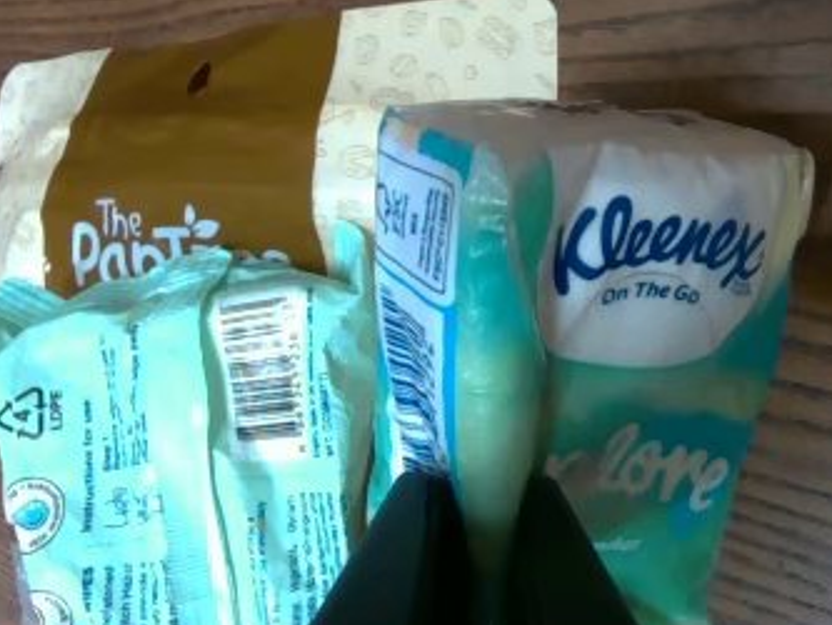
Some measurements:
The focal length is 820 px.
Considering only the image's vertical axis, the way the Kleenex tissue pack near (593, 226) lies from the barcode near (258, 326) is up.
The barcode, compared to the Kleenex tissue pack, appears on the left side in the image.
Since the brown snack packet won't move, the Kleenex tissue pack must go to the left in the image to meet it.
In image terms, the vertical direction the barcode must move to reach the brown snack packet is up.
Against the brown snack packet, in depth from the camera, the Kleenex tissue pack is closer.
